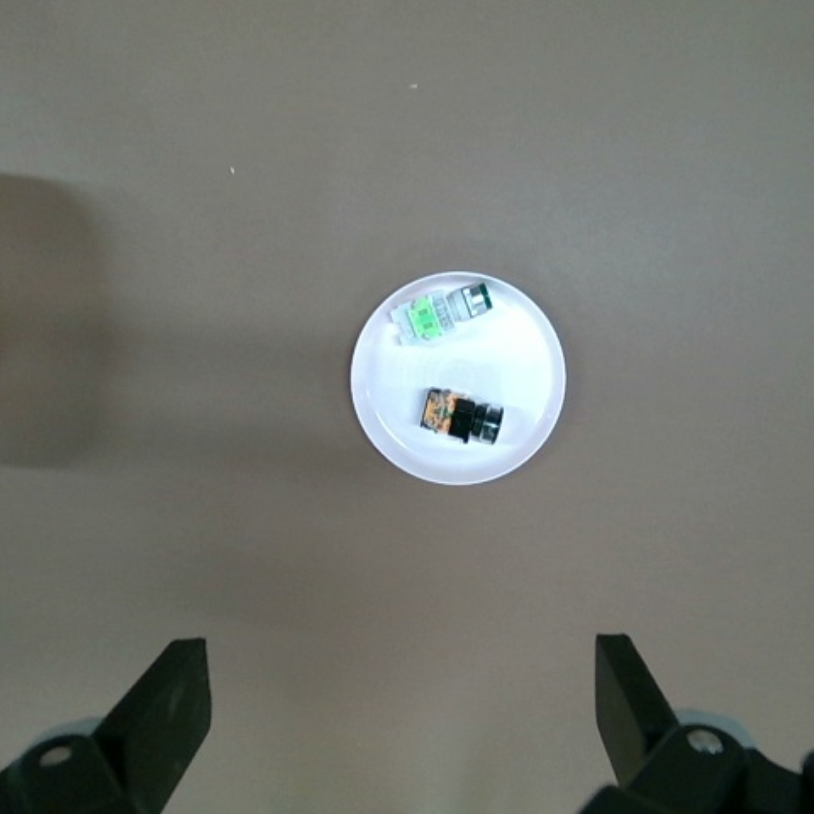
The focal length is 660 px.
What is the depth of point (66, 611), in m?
0.628
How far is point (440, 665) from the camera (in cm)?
63.1
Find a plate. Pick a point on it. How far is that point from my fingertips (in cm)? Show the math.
Where the fingertips would meet: at (401, 648), depth ≈ 16.4 cm
Plate: at (502, 356), depth ≈ 57.3 cm
Forward = object depth - fingertip depth = 57.3 - 16.4 = 40.9 cm
Right of the fingertips ≈ 6.1 cm
Down from the fingertips ≈ -10.6 cm
Total distance = √(forward² + right² + down²) = √(40.9² + 6.1² + (-10.6)²) = 42.7 cm
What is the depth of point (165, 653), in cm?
14.2
